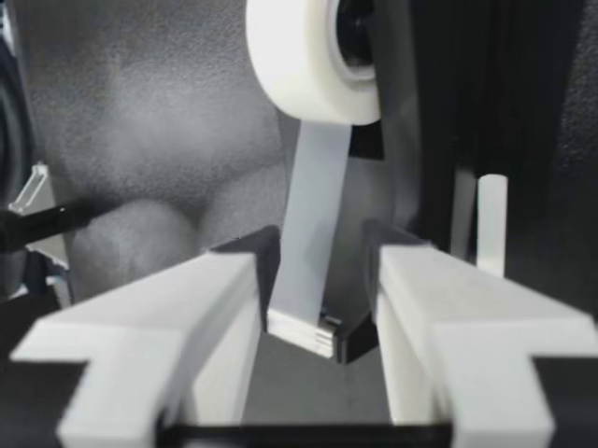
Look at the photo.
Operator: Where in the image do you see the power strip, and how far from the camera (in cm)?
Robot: No power strip in view, so I can't say.
Operator: How far away from the viewer does the spot at pixel (348, 412) sit? No need to be exact.
Robot: 27cm
Operator: Where in the image can you see the tape strip?
Robot: (313, 225)
Operator: In this picture, how far from the camera is the spot at pixel (479, 231)? No need to be exact.
Robot: 20cm
